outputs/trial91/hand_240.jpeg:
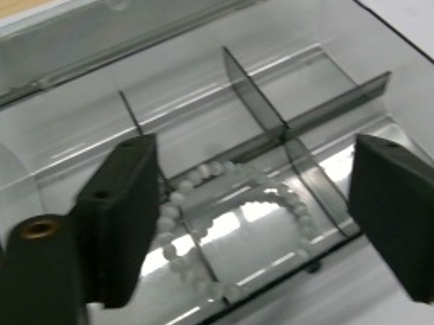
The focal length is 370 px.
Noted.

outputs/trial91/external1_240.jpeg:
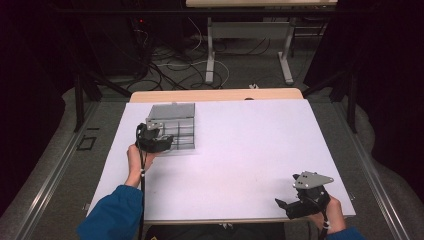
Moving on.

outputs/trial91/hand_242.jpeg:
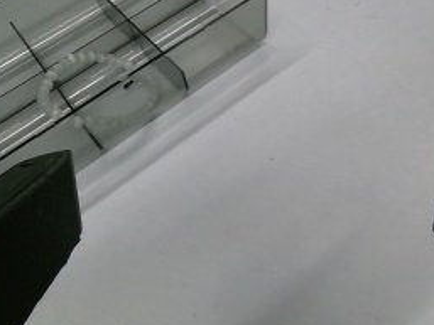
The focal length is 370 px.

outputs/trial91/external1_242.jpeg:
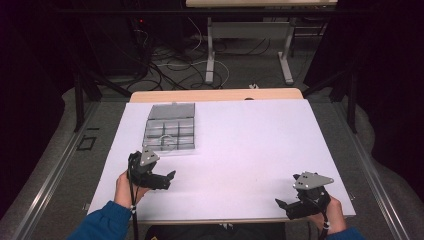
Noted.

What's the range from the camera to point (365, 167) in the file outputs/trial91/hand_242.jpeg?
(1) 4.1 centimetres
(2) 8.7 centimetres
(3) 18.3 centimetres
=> 3
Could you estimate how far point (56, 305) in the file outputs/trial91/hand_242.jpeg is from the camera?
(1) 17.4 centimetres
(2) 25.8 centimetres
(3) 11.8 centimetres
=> 1
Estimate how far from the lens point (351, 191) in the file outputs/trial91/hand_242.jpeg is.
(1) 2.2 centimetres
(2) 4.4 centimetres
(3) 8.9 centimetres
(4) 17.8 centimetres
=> 4
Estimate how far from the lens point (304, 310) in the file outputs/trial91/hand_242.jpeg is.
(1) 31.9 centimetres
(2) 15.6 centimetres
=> 2
